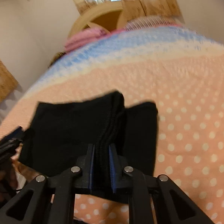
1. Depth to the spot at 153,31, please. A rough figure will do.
~0.74 m.
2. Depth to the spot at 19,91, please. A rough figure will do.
~1.41 m.
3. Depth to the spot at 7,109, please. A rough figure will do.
~1.20 m.
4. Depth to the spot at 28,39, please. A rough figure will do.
~1.47 m.
